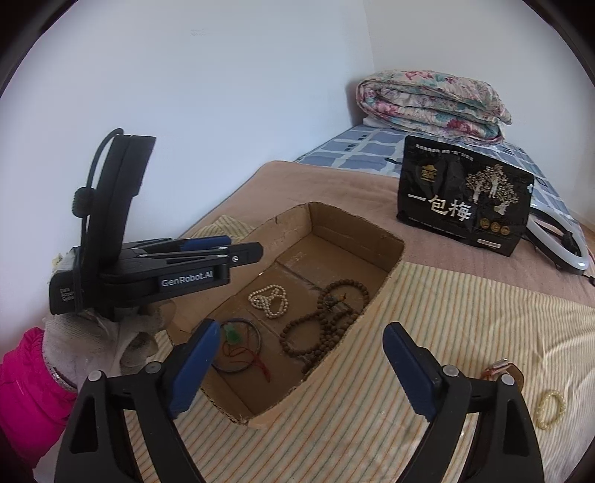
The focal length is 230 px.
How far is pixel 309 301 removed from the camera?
27.7cm

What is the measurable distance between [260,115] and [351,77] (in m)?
0.69

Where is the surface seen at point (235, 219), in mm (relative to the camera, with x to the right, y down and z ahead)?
(-130, -80, 448)

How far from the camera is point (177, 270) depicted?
0.12m

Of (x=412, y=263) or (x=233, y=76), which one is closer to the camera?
(x=412, y=263)

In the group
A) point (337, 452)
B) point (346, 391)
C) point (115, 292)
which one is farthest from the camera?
point (346, 391)

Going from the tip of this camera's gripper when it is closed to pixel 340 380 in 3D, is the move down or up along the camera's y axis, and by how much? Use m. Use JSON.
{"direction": "down", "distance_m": 0.087}

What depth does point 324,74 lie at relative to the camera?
0.68 meters

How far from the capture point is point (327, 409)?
0.19 m

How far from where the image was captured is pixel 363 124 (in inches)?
39.48

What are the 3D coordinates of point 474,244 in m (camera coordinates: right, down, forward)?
(0.295, -0.024, 0.303)

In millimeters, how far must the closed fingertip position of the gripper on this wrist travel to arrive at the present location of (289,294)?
161

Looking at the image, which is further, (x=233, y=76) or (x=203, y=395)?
(x=233, y=76)

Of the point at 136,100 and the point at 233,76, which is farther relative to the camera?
the point at 233,76

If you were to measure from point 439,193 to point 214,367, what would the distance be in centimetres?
39.7

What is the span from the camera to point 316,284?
11.51 inches

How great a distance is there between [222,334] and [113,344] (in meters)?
0.15

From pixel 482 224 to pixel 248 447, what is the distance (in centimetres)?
42.9

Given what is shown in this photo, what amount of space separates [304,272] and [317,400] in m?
0.17

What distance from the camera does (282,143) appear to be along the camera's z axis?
0.64 metres

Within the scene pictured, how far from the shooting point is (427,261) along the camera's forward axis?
0.30 m

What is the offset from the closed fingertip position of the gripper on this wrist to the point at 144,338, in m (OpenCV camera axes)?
(-0.118, 0.024, 0.006)

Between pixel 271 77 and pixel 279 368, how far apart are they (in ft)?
2.27

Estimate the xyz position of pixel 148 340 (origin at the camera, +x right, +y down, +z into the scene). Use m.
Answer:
(-0.114, 0.063, 0.138)

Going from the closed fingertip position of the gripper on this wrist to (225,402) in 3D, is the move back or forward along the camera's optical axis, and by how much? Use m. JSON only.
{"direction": "forward", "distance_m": 0.039}

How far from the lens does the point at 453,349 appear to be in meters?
0.20

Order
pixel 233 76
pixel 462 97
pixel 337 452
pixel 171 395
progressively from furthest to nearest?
1. pixel 462 97
2. pixel 233 76
3. pixel 337 452
4. pixel 171 395
